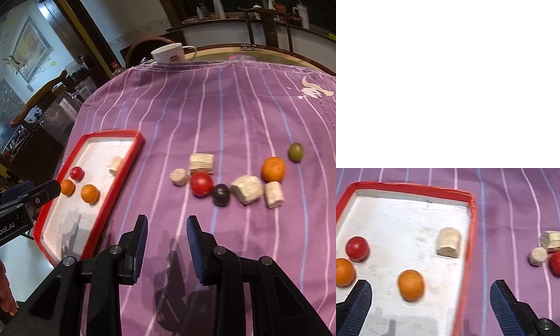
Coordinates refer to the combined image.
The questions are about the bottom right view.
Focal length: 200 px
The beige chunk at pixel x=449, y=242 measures 3.0 cm across.
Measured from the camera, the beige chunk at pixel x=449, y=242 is 24.4 cm away.
